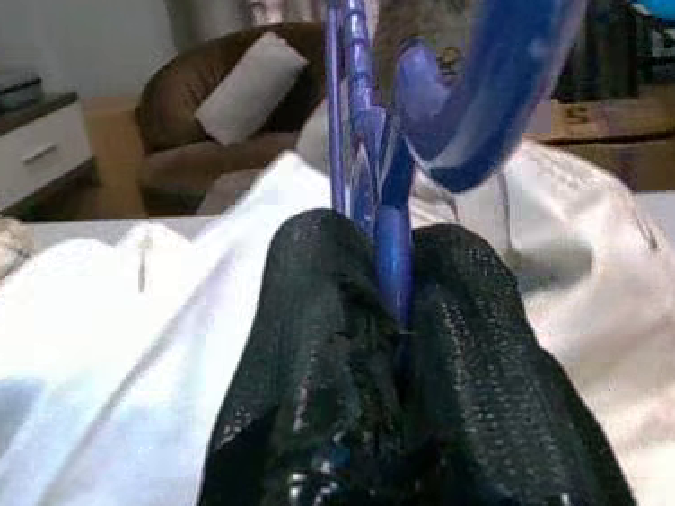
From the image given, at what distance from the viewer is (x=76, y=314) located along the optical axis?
0.260 m

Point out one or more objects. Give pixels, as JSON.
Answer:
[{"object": "brown armchair", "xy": [216, 130]}]

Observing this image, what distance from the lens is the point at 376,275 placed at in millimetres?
83

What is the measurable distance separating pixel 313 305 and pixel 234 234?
7.85 inches

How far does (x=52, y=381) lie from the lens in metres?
0.245

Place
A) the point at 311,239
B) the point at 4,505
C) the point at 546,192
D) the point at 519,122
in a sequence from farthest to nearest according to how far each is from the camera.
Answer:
1. the point at 546,192
2. the point at 4,505
3. the point at 311,239
4. the point at 519,122

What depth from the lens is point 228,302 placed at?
0.258 m

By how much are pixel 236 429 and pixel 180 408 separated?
19.0 centimetres

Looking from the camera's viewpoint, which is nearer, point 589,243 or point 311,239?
point 311,239

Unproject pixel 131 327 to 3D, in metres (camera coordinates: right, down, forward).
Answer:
(-0.072, 0.026, 0.257)

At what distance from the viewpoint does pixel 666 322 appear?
0.956 feet

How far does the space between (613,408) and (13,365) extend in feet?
0.711

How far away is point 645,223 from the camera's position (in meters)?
0.314

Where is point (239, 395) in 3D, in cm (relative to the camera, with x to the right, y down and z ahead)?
(-0.9, 1.3, 6.8)

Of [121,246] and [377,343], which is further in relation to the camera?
[121,246]

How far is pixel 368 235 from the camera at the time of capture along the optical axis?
3.64 inches

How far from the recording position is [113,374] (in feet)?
0.814
